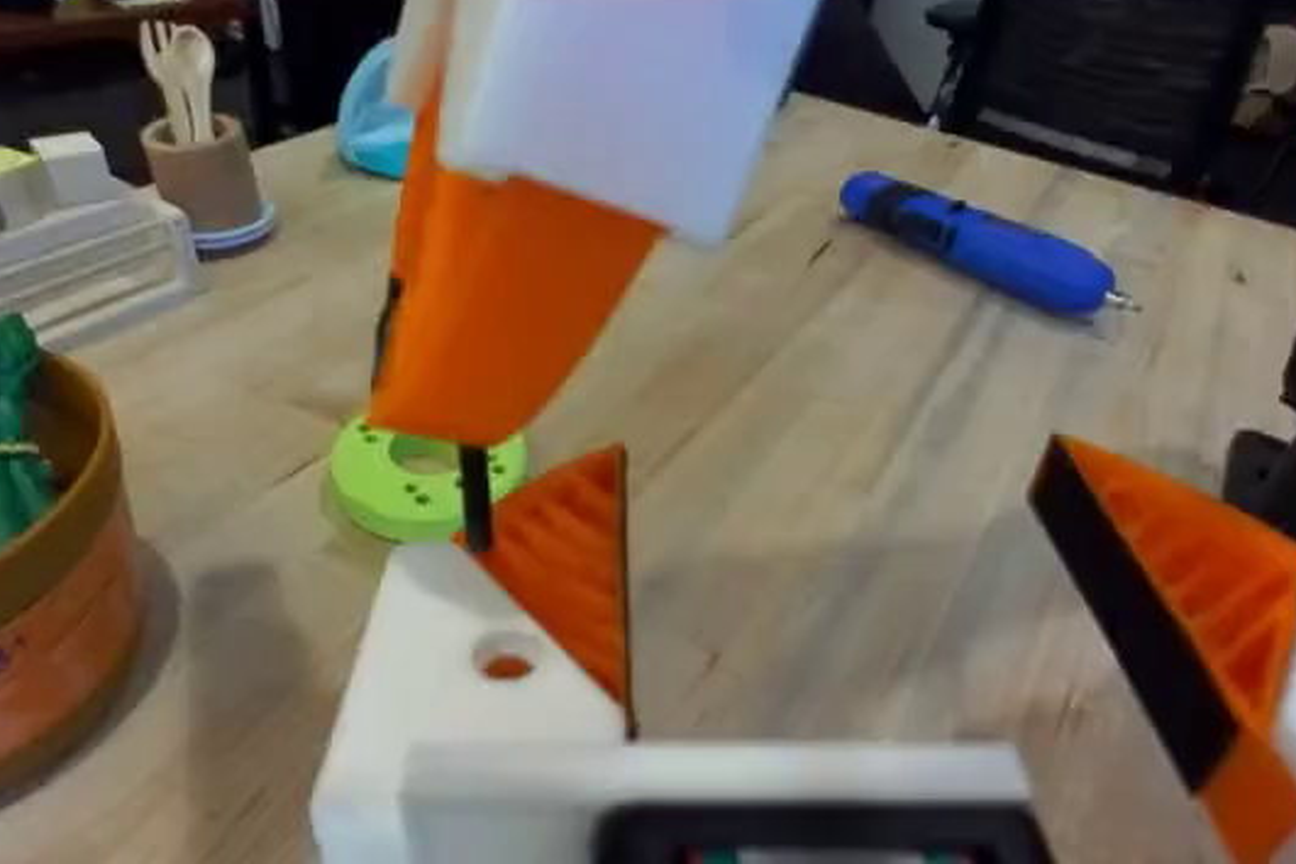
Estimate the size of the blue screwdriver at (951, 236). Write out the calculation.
Physical span ≈ 22.4 cm
Endpoints: (839, 194), (1139, 306)
Span in the image = √((1139 − 839)² + (306 − 194)²) = 320 px
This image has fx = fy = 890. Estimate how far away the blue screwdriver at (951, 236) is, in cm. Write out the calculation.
Distance = focal length × physical span / span in the image = 890 × 22.4 / 320 = 62.3 cm
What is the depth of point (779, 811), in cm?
8.2
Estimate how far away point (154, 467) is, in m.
0.408
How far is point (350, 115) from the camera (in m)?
0.649
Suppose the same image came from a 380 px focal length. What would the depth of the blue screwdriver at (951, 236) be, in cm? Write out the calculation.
Distance = focal length × physical span / span in the image = 380 × 22.4 / 320 = 26.6 cm
